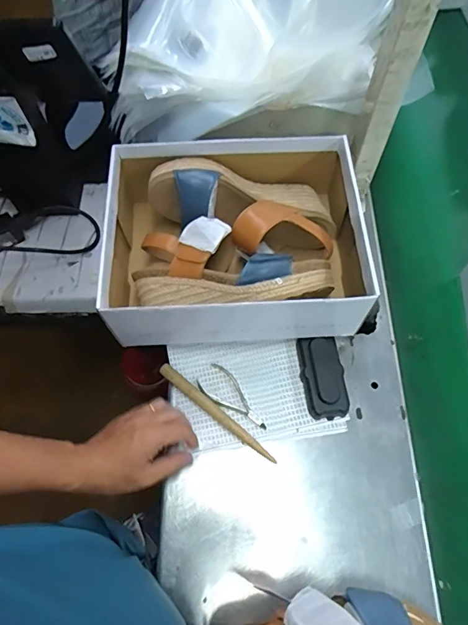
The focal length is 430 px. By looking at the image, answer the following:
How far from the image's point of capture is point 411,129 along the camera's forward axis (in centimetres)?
75.8

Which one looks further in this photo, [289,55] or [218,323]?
[289,55]

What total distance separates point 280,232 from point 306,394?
0.735 feet

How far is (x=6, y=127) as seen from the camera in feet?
1.781

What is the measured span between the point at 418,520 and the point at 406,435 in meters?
0.092

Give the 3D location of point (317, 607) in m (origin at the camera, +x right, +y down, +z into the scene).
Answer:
(0.072, 0.253, 0.371)

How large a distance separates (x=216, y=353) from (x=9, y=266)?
357 mm

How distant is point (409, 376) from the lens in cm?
56.5

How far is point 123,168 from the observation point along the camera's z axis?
579 millimetres

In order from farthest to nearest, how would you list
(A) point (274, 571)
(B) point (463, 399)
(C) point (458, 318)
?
(C) point (458, 318) → (B) point (463, 399) → (A) point (274, 571)

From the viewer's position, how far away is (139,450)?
43.2 centimetres

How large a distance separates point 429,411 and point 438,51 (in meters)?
0.823

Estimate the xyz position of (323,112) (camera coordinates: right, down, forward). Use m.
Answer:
(0.137, -0.306, 0.660)

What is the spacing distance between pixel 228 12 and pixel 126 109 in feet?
0.908

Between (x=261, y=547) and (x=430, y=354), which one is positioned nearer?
(x=261, y=547)

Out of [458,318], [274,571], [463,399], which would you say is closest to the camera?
[274,571]

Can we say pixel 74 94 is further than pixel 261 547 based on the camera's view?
Yes

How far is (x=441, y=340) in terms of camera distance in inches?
23.44

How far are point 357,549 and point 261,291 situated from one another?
0.302 meters

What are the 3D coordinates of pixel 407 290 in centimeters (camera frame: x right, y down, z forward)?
(25.3, -3.2, 63.0)

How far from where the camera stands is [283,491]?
505 millimetres

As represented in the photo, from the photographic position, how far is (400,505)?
488 millimetres

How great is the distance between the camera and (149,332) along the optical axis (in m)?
0.512
